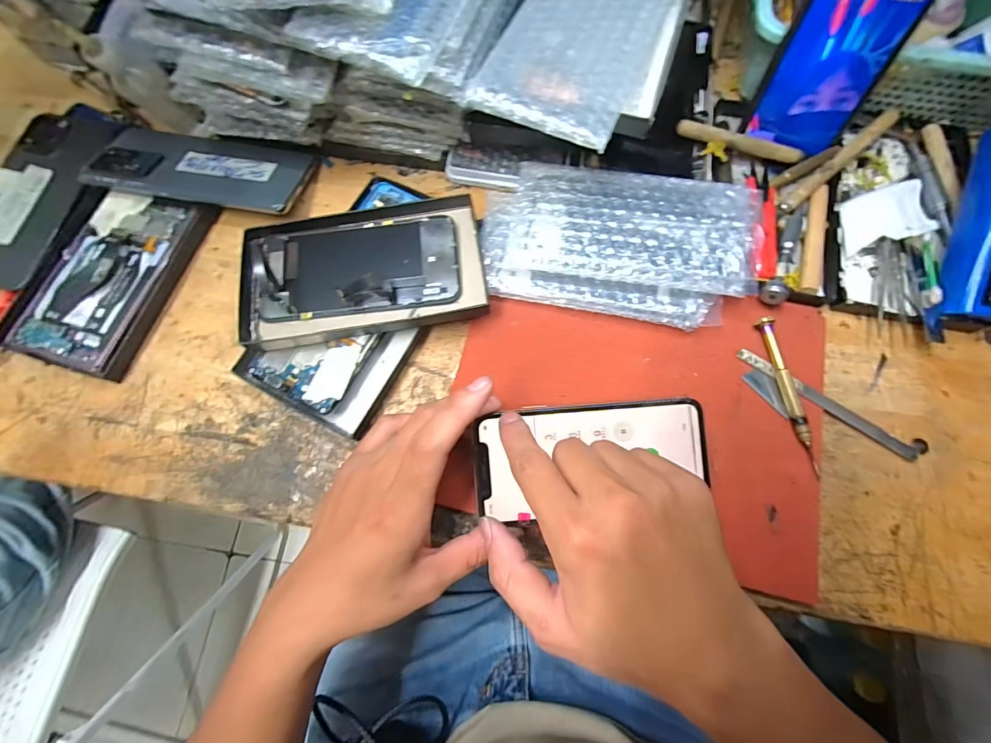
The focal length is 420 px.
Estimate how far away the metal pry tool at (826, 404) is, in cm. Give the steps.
Edge pixels: (737, 354), (927, 452)
True span across the view ≈ 14.7 cm
Span in the image = √((927 − 737)² + (452 − 354)²) = 214 px
Depth = focal length × true span / span in the image = 420 × 14.7 / 214 = 28.9 cm
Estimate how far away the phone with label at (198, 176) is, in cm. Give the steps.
Edge pixels: (94, 157), (303, 188)
True span across the view ≈ 17.1 cm
Span in the image = √((303 − 94)² + (188 − 157)²) = 211 px
Depth = focal length × true span / span in the image = 420 × 17.1 / 211 = 34.0 cm
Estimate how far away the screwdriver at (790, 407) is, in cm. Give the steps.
Edge pixels: (762, 317), (819, 477)
True span across the view ≈ 11.6 cm
Span in the image = √((819 − 762)² + (477 − 317)²) = 170 px
Depth = focal length × true span / span in the image = 420 × 11.6 / 170 = 28.7 cm
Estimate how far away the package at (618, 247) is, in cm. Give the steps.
Edge pixels: (480, 230), (753, 259)
True span across the view ≈ 19.7 cm
Span in the image = √((753 − 480)² + (259 − 230)²) = 275 px
Depth = focal length × true span / span in the image = 420 × 19.7 / 275 = 30.1 cm
